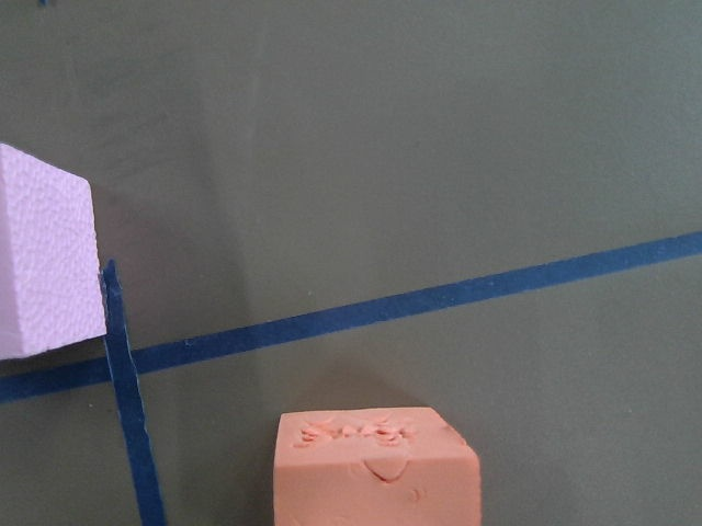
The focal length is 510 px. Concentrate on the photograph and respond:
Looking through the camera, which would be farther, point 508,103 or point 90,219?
point 508,103

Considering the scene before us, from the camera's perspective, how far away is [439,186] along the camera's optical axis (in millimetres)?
213

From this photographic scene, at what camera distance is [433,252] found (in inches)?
8.34

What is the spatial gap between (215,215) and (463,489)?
133 mm

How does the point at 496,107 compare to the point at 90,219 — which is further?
the point at 496,107

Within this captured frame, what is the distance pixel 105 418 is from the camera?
0.20 m

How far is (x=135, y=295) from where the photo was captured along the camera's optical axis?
19.9 centimetres

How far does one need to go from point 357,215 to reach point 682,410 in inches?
6.51

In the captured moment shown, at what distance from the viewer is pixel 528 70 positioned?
0.713 feet

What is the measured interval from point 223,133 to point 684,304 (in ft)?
0.69

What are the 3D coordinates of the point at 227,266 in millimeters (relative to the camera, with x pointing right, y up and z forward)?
(-49, -1, 203)

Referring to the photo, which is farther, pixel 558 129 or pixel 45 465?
pixel 558 129

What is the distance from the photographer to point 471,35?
0.21 meters

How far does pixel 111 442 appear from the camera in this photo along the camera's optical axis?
0.20 meters

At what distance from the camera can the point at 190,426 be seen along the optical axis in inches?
7.83

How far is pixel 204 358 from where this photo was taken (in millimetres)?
200

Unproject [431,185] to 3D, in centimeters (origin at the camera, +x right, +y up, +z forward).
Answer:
(3.4, 3.3, 21.2)

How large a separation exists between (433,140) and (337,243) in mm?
59

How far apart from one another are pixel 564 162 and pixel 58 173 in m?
0.20

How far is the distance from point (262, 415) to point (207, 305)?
49 mm

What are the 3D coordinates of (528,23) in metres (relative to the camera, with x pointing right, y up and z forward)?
(0.076, 0.104, 0.217)
